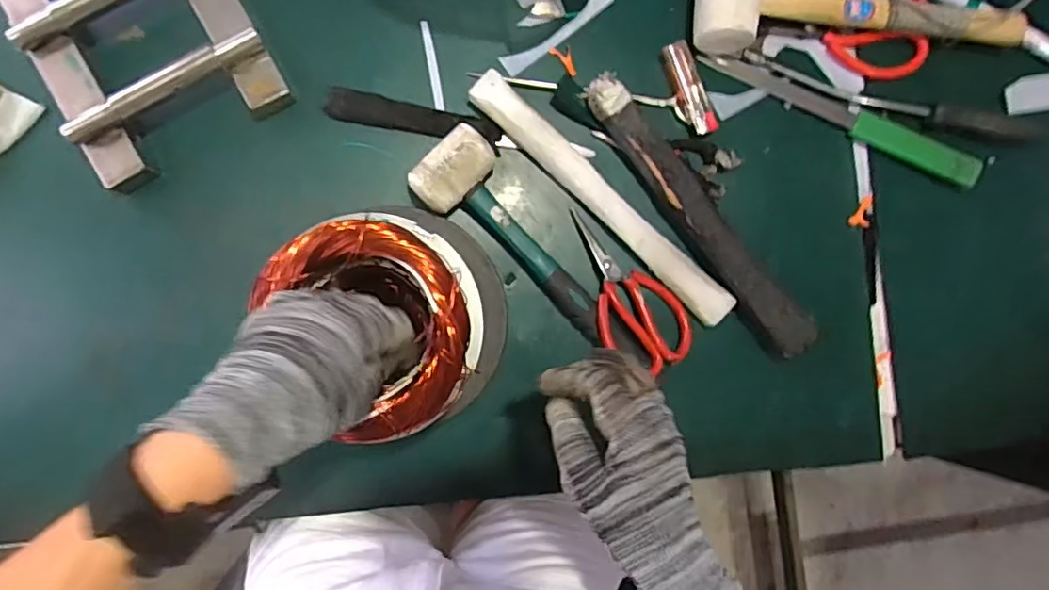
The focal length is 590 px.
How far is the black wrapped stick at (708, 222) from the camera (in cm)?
53.1
